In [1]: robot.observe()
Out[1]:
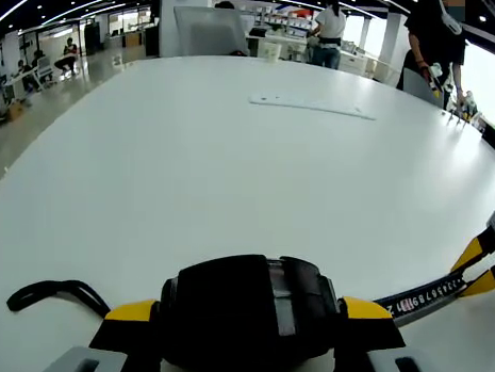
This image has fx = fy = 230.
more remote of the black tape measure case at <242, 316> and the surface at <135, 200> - The surface at <135, 200>.
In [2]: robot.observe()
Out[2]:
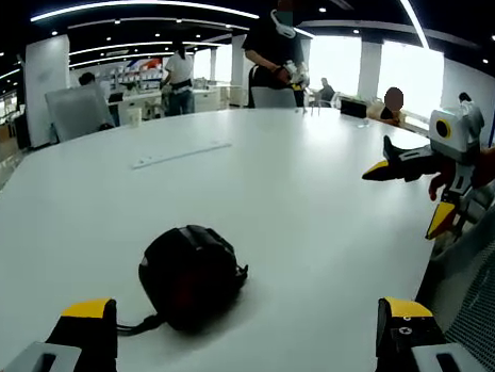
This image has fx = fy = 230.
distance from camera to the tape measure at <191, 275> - 0.16 m.
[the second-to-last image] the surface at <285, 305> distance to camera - 0.07 m.
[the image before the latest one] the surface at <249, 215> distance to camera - 0.21 m.
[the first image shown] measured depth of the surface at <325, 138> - 0.35 m.
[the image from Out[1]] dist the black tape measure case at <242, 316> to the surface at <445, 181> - 0.46 m.
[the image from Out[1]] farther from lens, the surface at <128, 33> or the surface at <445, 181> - The surface at <128, 33>.
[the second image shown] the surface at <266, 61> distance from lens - 1.40 m.
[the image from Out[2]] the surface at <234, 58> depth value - 5.66 m.
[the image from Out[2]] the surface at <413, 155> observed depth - 0.25 m.
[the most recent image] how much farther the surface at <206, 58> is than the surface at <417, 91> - 2.36 m.
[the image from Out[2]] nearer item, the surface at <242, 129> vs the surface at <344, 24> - The surface at <242, 129>.
